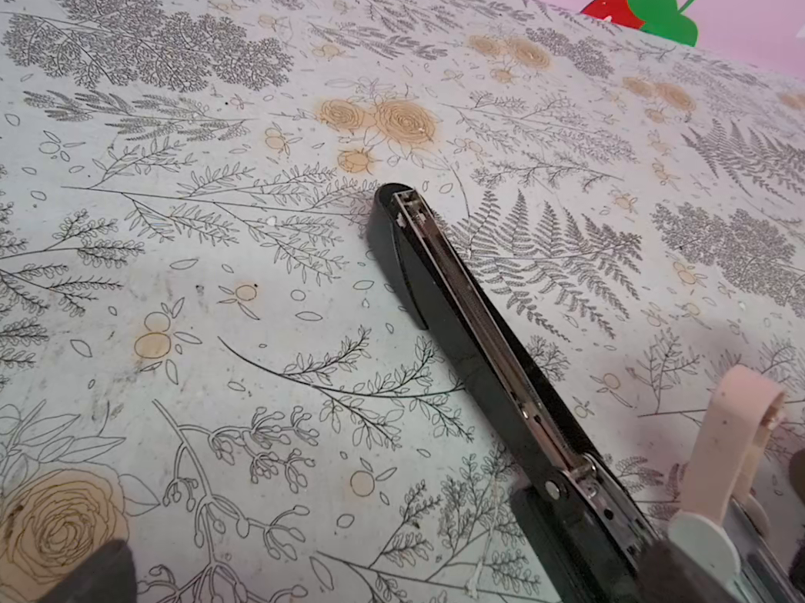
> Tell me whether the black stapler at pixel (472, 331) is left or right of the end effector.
right
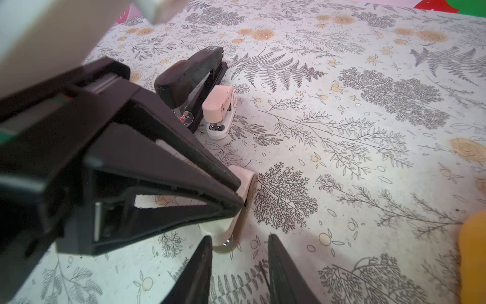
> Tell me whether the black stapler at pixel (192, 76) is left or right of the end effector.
left
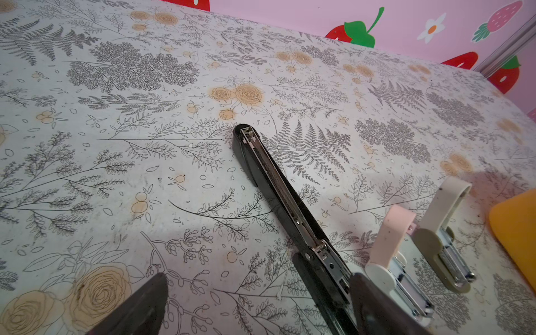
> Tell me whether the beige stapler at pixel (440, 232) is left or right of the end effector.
right
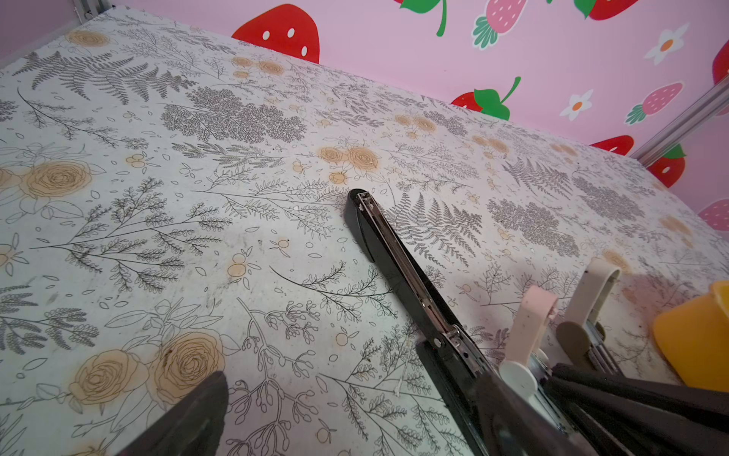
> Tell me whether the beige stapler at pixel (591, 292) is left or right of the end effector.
right
